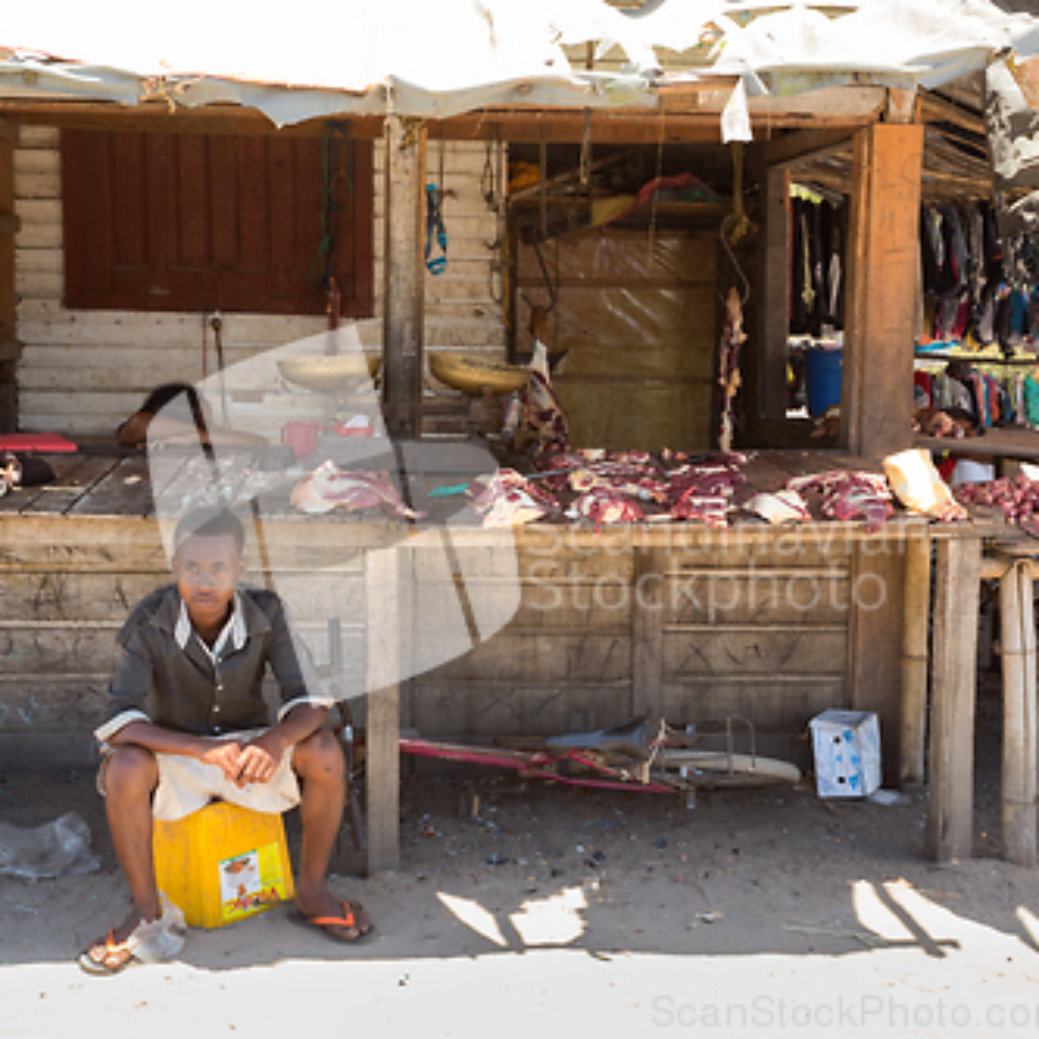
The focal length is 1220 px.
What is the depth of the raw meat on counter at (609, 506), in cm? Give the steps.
Opposite edges: (565, 512), (641, 509)
Physical span ≈ 29.0 cm
Apparent span = √((641 − 565)² + (512 − 509)²) = 76 px
Distance = focal length × physical span ÷ apparent span = 1220 × 29.0 ÷ 76 = 465.5 cm
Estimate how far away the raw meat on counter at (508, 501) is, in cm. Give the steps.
Opposite edges: (470, 504), (557, 504)
Physical span ≈ 33.2 cm
Apparent span = 557 − 470 = 87 px
Distance = focal length × physical span ÷ apparent span = 1220 × 33.2 ÷ 87 = 465.6 cm
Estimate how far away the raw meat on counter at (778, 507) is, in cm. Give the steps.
Opposite edges: (745, 508), (806, 502)
Physical span ≈ 23.1 cm
Apparent span = √((806 − 745)² + (508 − 502)²) = 61 px
Distance = focal length × physical span ÷ apparent span = 1220 × 23.1 ÷ 61 = 462.0 cm
